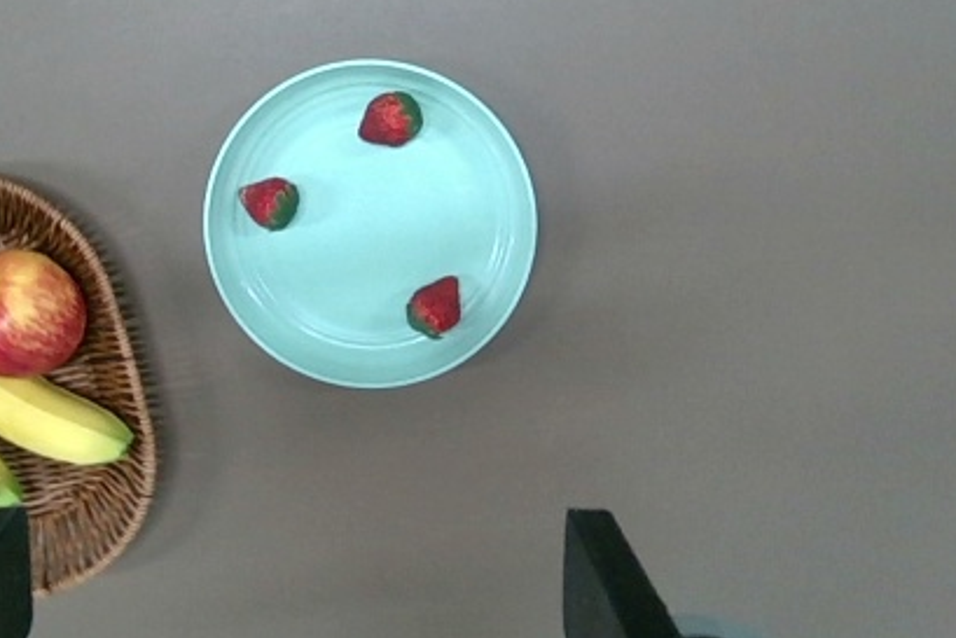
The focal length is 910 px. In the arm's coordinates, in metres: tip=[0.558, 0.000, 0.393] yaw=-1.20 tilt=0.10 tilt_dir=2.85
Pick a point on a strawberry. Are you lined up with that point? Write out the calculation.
Strawberry: pixel (393, 118)
Where the gripper would land: (381, 178)
Gap right in the image ≈ 0.009 m
Gap up in the image ≈ 0.039 m
Image right, in the arm's axes = (cos(yaw), sin(yaw)) = (cos(-1.20), sin(-1.20)) = (0.362, -0.932)
Image up, in the arm's axes = (-sin(yaw), cos(yaw)) = (0.932, 0.362)
Move = gap right × image right + gap up × image up = 0.009 × (0.362, -0.932) + 0.039 × (0.932, 0.362) = (0.040, 0.006) m
Target = tip + move = (0.558, 0.000) + (0.040, 0.006) = (0.598, 0.006) m
Length of the move = √(0.040² + 0.006²) = 0.040 m
Lined up (within 0.02 m)? 0.040 ≥ 0.02, so no
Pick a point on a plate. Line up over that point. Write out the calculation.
Plate: pixel (393, 220)
Where the gripper would land: (381, 178)
Gap right in the image ≈ 0.007 m
Gap up in the image ≈ -0.026 m
Image right, in the arm's axes = (cos(yaw), sin(yaw)) = (cos(-1.20), sin(-1.20)) = (0.362, -0.932)
Image up, in the arm's axes = (-sin(yaw), cos(yaw)) = (0.932, 0.362)
Move = gap right × image right + gap up × image up = 0.007 × (0.362, -0.932) + (-0.026) × (0.932, 0.362) = (-0.022, -0.016) m
Target = tip + move = (0.558, 0.000) + (-0.022, -0.016) = (0.536, -0.016) m
Length of the move = √((-0.022)² + (-0.016)²) = 0.027 m
Lined up to begin with (within 0.02 m)? 0.027 ≥ 0.02, so no
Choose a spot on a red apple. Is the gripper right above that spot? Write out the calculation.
Red apple: pixel (15, 314)
Where the gripper would land: (381, 178)
Gap right in the image ≈ -0.204 m
Gap up in the image ≈ -0.063 m
Image right, in the arm's axes = (cos(yaw), sin(yaw)) = (cos(-1.20), sin(-1.20)) = (0.362, -0.932)
Image up, in the arm's axes = (-sin(yaw), cos(yaw)) = (0.932, 0.362)
Move = gap right × image right + gap up × image up = -0.204 × (0.362, -0.932) + (-0.063) × (0.932, 0.362) = (-0.133, 0.167) m
Target = tip + move = (0.558, 0.000) + (-0.133, 0.167) = (0.425, 0.167) m
Length of the move = √((-0.133)² + 0.167²) = 0.213 m
Lined up (within 0.02 m)? 0.213 ≥ 0.02, so no
